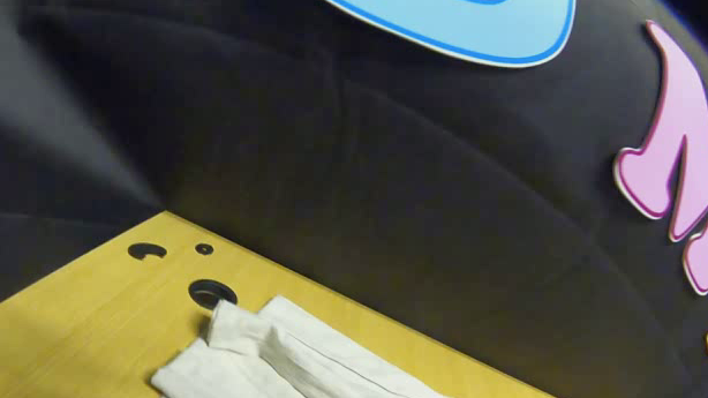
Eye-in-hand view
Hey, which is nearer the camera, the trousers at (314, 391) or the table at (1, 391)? the table
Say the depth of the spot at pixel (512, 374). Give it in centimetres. approximately 50.0cm
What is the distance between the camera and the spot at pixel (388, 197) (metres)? approximately 0.403m
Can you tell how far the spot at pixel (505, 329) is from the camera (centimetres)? approximately 46.0cm
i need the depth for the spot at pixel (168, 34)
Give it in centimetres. approximately 32.9cm
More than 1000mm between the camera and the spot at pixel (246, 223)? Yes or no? no
